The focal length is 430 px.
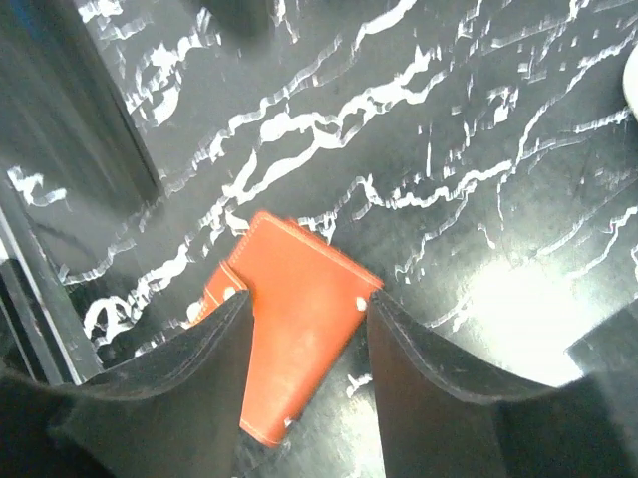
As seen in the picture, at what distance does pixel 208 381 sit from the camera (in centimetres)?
8.3

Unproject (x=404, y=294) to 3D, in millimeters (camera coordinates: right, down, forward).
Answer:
(45, 29, 231)

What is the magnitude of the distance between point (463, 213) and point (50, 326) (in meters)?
0.282

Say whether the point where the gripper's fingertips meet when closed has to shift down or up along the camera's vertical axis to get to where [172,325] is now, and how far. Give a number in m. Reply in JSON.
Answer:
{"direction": "down", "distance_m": 0.033}

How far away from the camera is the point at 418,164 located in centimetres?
24.2

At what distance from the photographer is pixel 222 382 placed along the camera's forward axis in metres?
0.095

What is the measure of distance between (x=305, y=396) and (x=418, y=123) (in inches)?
6.40

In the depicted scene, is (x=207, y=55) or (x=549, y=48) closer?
(x=549, y=48)

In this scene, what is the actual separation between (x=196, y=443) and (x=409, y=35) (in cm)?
25.5

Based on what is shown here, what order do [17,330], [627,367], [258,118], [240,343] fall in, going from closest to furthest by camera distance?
[240,343]
[627,367]
[258,118]
[17,330]

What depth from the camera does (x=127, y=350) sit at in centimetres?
27.4

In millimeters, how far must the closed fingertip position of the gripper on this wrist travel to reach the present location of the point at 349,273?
81

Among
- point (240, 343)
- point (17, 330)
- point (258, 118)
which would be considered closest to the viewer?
point (240, 343)

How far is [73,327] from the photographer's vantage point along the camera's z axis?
0.954 feet

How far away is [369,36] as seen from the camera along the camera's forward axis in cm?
26.8

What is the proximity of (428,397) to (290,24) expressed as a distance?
0.913ft

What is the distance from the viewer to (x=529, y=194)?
22.2cm

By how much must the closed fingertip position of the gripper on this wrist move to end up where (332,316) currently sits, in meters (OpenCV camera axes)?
(0.011, 0.020, 0.076)

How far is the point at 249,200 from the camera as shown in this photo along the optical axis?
26.9cm

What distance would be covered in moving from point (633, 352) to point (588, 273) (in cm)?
3.9

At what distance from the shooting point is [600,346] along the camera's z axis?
7.86 inches

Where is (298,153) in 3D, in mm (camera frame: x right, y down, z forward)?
(-13, -52, 266)

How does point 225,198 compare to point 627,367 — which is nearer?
point 627,367

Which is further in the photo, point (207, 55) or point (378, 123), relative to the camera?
point (207, 55)

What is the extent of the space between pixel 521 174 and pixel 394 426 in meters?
0.174

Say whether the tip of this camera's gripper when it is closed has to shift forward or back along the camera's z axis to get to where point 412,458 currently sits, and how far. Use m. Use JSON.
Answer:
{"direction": "back", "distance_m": 0.071}

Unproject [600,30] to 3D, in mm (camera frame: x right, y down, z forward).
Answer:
(148, -110, 228)
